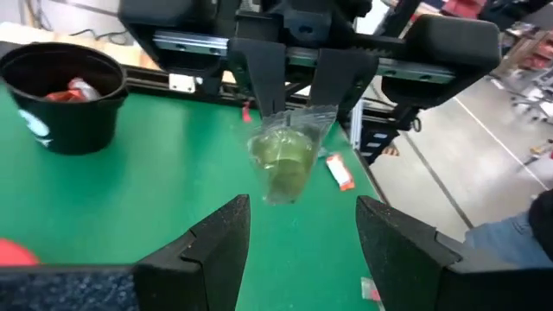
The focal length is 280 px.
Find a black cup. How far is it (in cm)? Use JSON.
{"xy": [72, 126], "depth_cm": 37.9}
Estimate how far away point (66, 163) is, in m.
0.413
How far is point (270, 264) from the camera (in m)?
0.420
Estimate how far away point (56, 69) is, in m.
0.425
